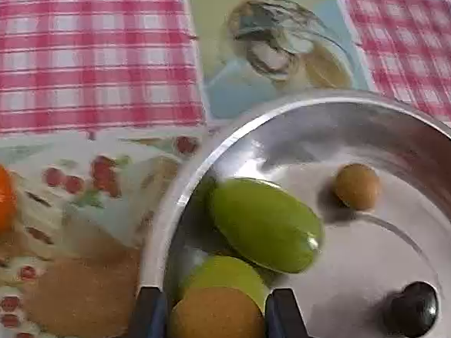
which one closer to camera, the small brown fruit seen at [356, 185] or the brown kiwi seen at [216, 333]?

The nearer one is the brown kiwi.

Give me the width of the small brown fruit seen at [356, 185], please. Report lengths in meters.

About 0.025 m, judging by the image.

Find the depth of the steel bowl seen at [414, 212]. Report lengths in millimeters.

Looks like 258 mm.

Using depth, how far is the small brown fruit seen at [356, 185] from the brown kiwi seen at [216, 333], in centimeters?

Looks like 14.9 cm.

